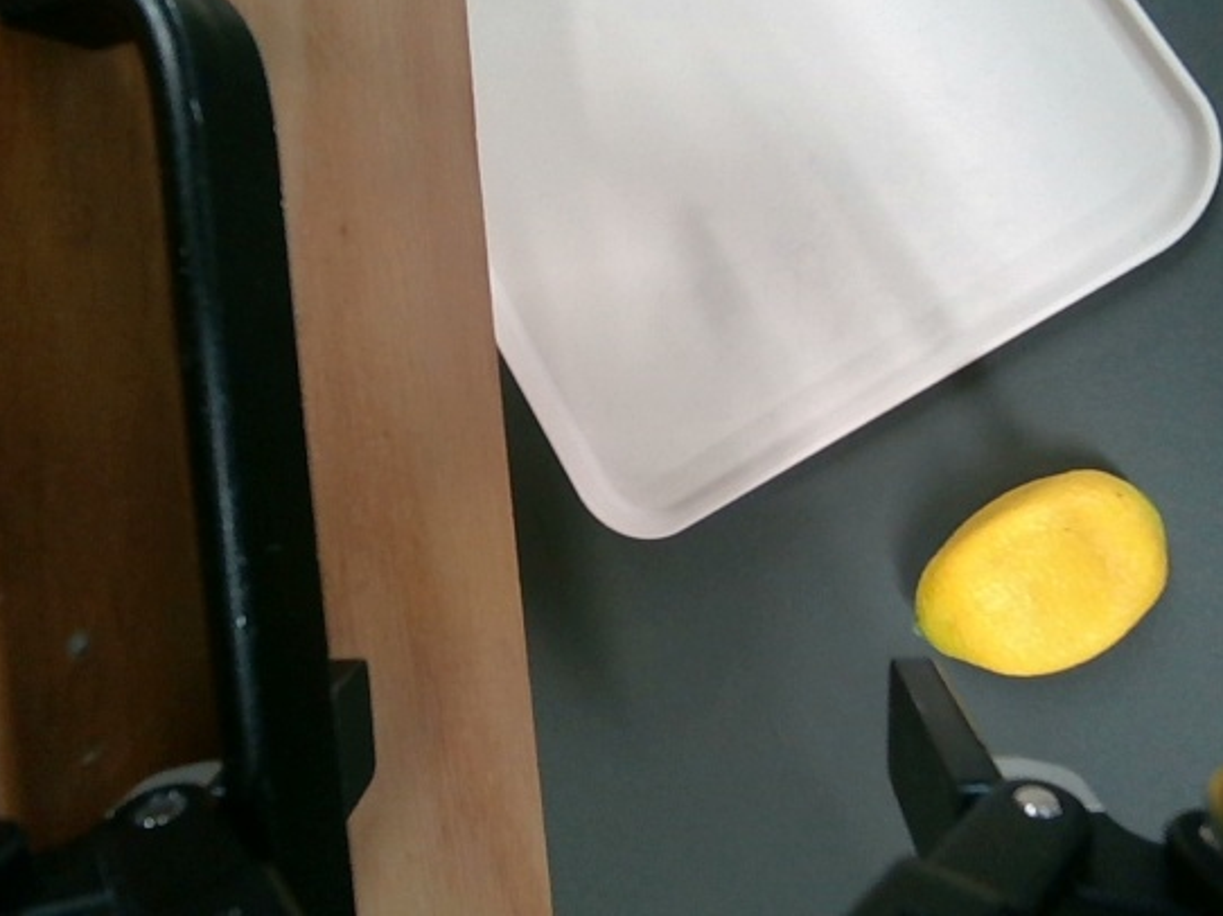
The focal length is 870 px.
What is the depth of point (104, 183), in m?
0.126
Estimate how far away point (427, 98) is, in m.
0.205
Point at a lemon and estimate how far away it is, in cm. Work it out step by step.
Pixel: (1045, 571)
Edge pixels: (961, 662), (1135, 488)
Apparent size = sqrt((1135 - 961)^2 + (662 - 488)^2) = 246 px
True size: about 7.9 cm
Depth = focal length * true size / apparent size = 870 * 7.9 / 246 = 27.9 cm
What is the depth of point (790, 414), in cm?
34.0
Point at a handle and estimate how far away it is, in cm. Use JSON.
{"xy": [226, 398], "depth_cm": 10.2}
